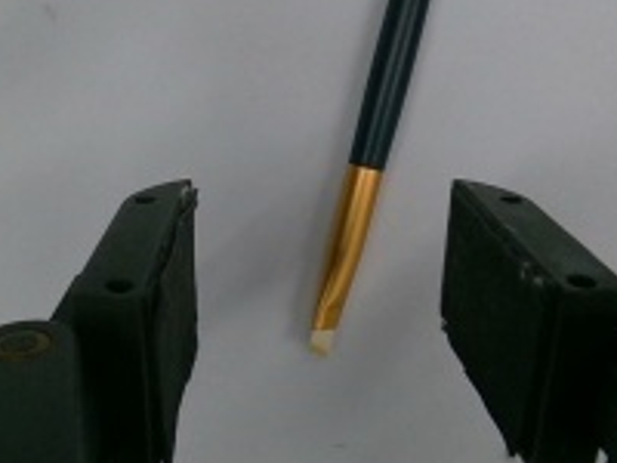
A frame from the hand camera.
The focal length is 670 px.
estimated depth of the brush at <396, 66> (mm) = 134
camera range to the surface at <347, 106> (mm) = 139
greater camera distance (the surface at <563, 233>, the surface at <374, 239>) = surface at <374, 239>
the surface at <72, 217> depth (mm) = 140
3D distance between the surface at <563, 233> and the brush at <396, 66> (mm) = 56
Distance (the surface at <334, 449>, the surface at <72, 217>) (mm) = 79
